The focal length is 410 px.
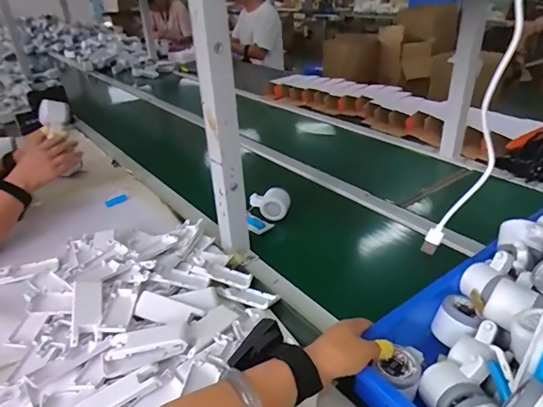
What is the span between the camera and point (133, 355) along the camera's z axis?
1.702 ft

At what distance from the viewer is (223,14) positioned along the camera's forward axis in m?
0.60

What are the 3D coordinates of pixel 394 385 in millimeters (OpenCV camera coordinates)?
(137, 203, 459)

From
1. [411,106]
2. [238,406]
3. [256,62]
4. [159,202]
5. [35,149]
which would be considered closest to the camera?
[238,406]

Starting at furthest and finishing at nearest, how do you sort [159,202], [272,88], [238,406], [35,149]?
[272,88]
[159,202]
[35,149]
[238,406]

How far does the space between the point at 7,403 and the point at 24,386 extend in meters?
0.03

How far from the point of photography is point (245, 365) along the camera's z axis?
1.375 ft

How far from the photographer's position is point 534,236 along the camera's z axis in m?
0.58

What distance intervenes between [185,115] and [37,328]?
158.6 centimetres

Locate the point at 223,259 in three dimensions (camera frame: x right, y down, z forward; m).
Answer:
(-0.084, 0.098, 0.725)

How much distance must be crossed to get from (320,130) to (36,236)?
4.180 feet

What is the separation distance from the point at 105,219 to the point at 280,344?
605 mm

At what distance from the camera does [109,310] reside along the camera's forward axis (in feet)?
1.91

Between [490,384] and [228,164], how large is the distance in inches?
18.38

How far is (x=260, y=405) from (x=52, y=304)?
1.206ft

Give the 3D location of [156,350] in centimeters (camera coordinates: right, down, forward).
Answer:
(-14.6, 18.7, 51.9)

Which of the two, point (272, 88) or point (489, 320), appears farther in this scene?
point (272, 88)

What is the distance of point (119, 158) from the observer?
1295mm

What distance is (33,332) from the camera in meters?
0.58

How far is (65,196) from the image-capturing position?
1.06 meters

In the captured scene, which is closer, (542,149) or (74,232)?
(74,232)

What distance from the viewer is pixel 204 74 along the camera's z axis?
0.63 metres

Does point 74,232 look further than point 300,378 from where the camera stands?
Yes
